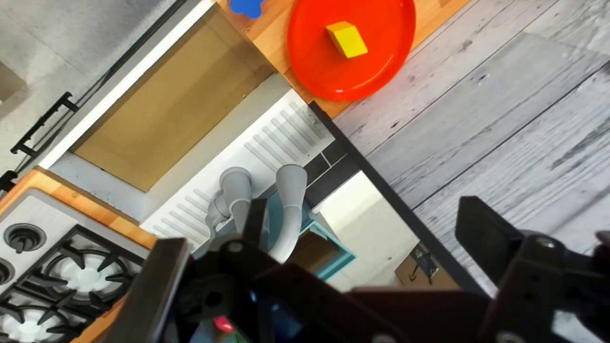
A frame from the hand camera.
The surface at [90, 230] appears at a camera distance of 50.9 cm.
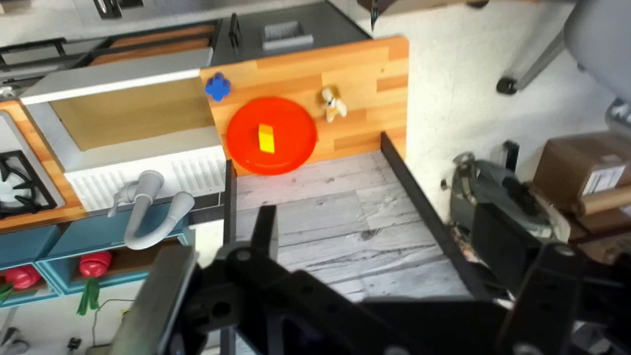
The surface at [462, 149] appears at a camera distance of 156.9 cm.
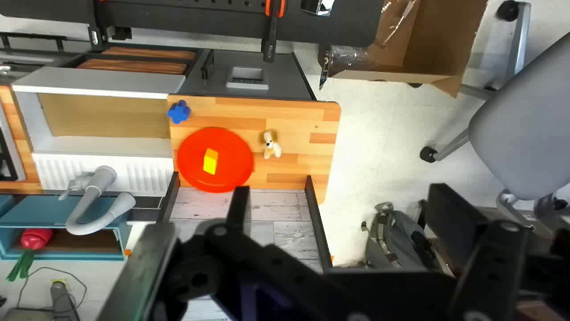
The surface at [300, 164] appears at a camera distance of 81.5 cm.
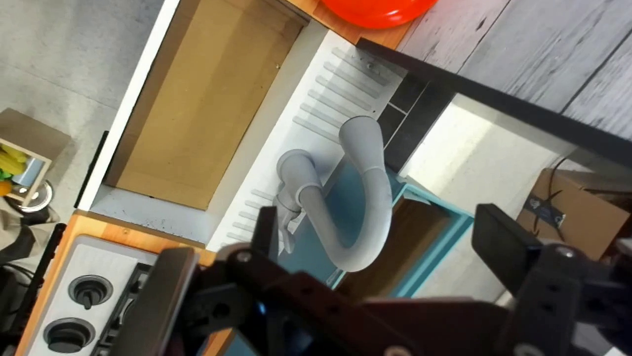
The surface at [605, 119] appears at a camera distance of 21.0 cm.
